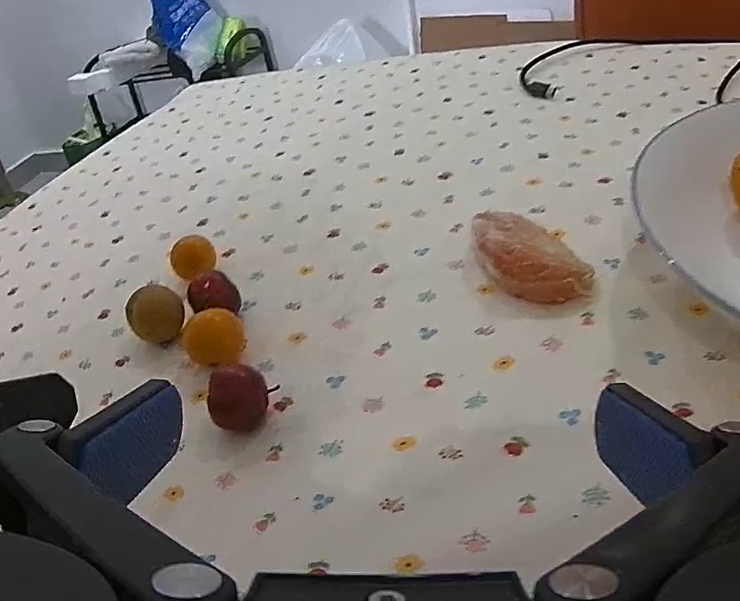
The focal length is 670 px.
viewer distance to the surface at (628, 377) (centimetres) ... 22.2
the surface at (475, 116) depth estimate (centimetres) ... 42.8
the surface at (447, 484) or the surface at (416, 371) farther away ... surface at (416, 371)
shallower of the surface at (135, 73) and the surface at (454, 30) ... surface at (454, 30)
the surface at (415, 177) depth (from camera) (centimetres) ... 37.5
